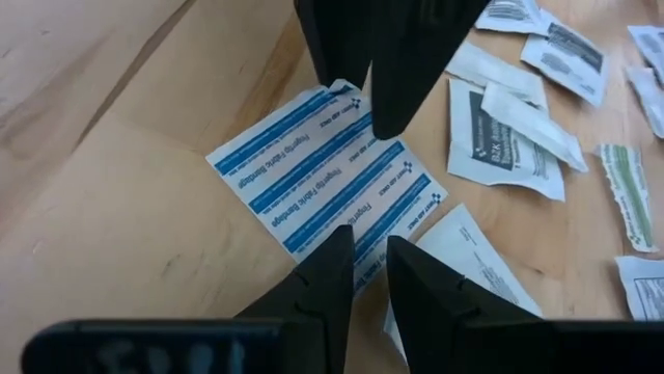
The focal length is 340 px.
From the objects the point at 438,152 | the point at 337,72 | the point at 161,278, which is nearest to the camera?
the point at 161,278

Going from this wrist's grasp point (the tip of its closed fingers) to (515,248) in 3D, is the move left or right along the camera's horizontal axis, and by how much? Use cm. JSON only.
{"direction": "right", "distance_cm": 5.9}

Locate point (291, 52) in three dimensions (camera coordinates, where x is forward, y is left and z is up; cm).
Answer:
(13.1, 1.7, 5.4)

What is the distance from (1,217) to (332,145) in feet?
0.314

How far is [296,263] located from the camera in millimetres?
101

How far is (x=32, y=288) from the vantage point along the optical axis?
83mm

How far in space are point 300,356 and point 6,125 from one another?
0.354ft

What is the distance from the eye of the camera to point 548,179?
0.466 feet

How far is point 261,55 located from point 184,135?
44 mm

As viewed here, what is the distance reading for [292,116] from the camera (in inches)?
4.80

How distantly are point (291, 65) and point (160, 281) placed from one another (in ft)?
0.287

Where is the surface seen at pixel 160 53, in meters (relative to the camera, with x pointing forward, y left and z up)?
(0.115, 0.060, 0.047)

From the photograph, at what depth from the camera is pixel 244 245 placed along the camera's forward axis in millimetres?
100

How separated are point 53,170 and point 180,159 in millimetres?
33

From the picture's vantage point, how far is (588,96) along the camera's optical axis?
0.574ft

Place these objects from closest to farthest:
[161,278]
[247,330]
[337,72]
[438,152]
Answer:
[247,330] → [161,278] → [337,72] → [438,152]

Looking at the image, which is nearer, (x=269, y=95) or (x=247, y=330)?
(x=247, y=330)

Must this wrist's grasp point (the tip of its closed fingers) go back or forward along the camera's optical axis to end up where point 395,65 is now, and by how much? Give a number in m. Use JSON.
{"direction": "back", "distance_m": 0.020}

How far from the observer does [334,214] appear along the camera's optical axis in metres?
0.112

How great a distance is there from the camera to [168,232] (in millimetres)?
97

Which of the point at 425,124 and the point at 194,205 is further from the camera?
the point at 425,124

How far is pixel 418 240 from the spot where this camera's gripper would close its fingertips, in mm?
20

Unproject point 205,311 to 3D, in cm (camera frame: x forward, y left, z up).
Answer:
(9.2, 3.6, -3.3)

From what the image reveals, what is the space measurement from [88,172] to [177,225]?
2.9 centimetres

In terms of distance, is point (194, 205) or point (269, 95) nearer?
point (194, 205)

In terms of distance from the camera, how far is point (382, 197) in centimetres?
12.0

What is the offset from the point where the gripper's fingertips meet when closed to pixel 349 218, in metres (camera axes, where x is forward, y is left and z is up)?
(0.003, 0.005, 0.009)
